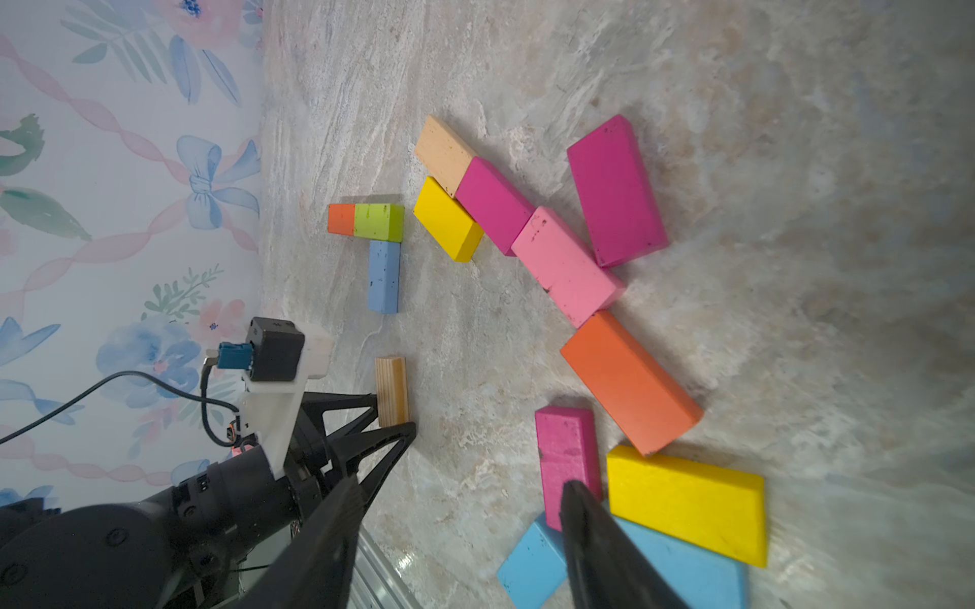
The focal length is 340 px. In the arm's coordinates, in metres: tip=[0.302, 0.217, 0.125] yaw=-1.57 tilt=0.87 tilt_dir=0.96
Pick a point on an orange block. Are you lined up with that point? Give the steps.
Orange block: pixel (339, 220)
Spot straight below the gripper: (610, 415)
Gap right in the picture ~ -0.277 m
Gap up in the picture ~ 0.130 m
Picture right, in the arm's axes = (cos(yaw), sin(yaw)) = (cos(-1.57), sin(-1.57)) = (0.001, -1.000)
Picture up, in the arm's axes = (-sin(yaw), cos(yaw)) = (1.000, 0.001)
Move = gap right * picture right + gap up * picture up = -0.277 * (0.001, -1.000) + 0.130 * (1.000, 0.001) = (0.130, 0.277) m
Target = tip + move = (0.302, 0.217) + (0.130, 0.277) = (0.432, 0.494) m
Distance to move = sqrt(0.130**2 + 0.277**2) = 0.306 m
Lined up (within 0.02 m)? 0.306 >= 0.02, so no
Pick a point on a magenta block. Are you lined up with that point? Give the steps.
Magenta block: pixel (564, 443)
Spot straight below the gripper: (610, 415)
Gap right in the picture ~ -0.024 m
Gap up in the picture ~ -0.020 m
Picture right, in the arm's axes = (cos(yaw), sin(yaw)) = (cos(-1.57), sin(-1.57)) = (0.001, -1.000)
Picture up, in the arm's axes = (-sin(yaw), cos(yaw)) = (1.000, 0.001)
Move = gap right * picture right + gap up * picture up = -0.024 * (0.001, -1.000) + (-0.020) * (1.000, 0.001) = (-0.020, 0.024) m
Target = tip + move = (0.302, 0.217) + (-0.020, 0.024) = (0.282, 0.241) m
Distance to move = sqrt((-0.020)**2 + 0.024**2) = 0.031 m
Lined up (within 0.02 m)? 0.031 >= 0.02, so no
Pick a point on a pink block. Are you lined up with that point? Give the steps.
Pink block: pixel (566, 264)
Spot straight below the gripper: (610, 415)
Gap right in the picture ~ -0.022 m
Gap up in the picture ~ 0.070 m
Picture right, in the arm's axes = (cos(yaw), sin(yaw)) = (cos(-1.57), sin(-1.57)) = (0.001, -1.000)
Picture up, in the arm's axes = (-sin(yaw), cos(yaw)) = (1.000, 0.001)
Move = gap right * picture right + gap up * picture up = -0.022 * (0.001, -1.000) + 0.070 * (1.000, 0.001) = (0.070, 0.022) m
Target = tip + move = (0.302, 0.217) + (0.070, 0.022) = (0.372, 0.239) m
Distance to move = sqrt(0.070**2 + 0.022**2) = 0.073 m
Lined up (within 0.02 m)? 0.073 >= 0.02, so no
